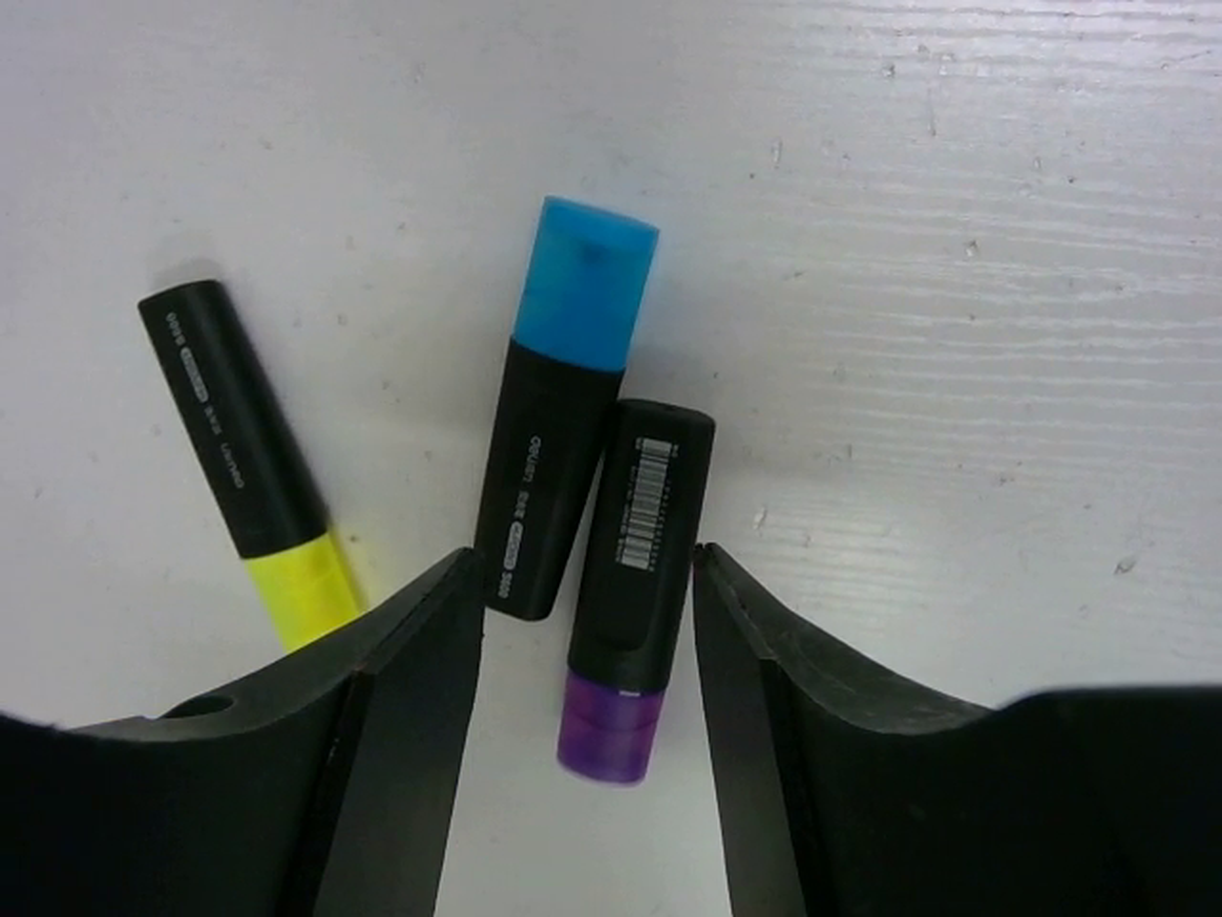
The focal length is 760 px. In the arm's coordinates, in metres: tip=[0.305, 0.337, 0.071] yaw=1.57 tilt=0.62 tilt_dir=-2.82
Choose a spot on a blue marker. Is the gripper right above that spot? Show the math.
Blue marker: pixel (564, 402)
Going straight down, the gripper lands at: (619, 513)
Gap right in the picture ≈ -0.012 m
Gap up in the picture ≈ 0.026 m
Picture right, in the arm's axes = (cos(yaw), sin(yaw)) = (cos(1.57), sin(1.57)) = (0.001, 1.000)
Picture up, in the arm's axes = (-sin(yaw), cos(yaw)) = (-1.000, 0.001)
Move = gap right × picture right + gap up × picture up = -0.012 × (0.001, 1.000) + 0.026 × (-1.000, 0.001) = (-0.026, -0.012) m
Goal = tip + move = (0.305, 0.337) + (-0.026, -0.012) = (0.279, 0.325) m
Length of the move = √((-0.026)² + (-0.012)²) = 0.029 m
Lined up (within 0.02 m)? 0.029 ≥ 0.02, so no
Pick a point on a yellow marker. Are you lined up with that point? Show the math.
Yellow marker: pixel (247, 459)
Going straight down, the gripper lands at: (619, 513)
Gap right in the picture ≈ -0.099 m
Gap up in the picture ≈ 0.008 m
Picture right, in the arm's axes = (cos(yaw), sin(yaw)) = (cos(1.57), sin(1.57)) = (0.001, 1.000)
Picture up, in the arm's axes = (-sin(yaw), cos(yaw)) = (-1.000, 0.001)
Move = gap right × picture right + gap up × picture up = -0.099 × (0.001, 1.000) + 0.008 × (-1.000, 0.001) = (-0.008, -0.099) m
Goal = tip + move = (0.305, 0.337) + (-0.008, -0.099) = (0.297, 0.238) m
Length of the move = √((-0.008)² + (-0.099)²) = 0.099 m
Lined up (within 0.02 m)? 0.099 ≥ 0.02, so no
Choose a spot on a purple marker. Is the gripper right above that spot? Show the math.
Purple marker: pixel (636, 593)
Going straight down, the gripper lands at: (619, 513)
Gap right in the picture ≈ 0.004 m
Gap up in the picture ≈ -0.020 m
Picture right, in the arm's axes = (cos(yaw), sin(yaw)) = (cos(1.57), sin(1.57)) = (0.001, 1.000)
Picture up, in the arm's axes = (-sin(yaw), cos(yaw)) = (-1.000, 0.001)
Move = gap right × picture right + gap up × picture up = 0.004 × (0.001, 1.000) + (-0.020) × (-1.000, 0.001) = (0.020, 0.004) m
Goal = tip + move = (0.305, 0.337) + (0.020, 0.004) = (0.325, 0.341) m
Length of the move = √(0.020² + 0.004²) = 0.02040 m
Lined up (within 0.02 m)? 0.02040 ≥ 0.02, so no
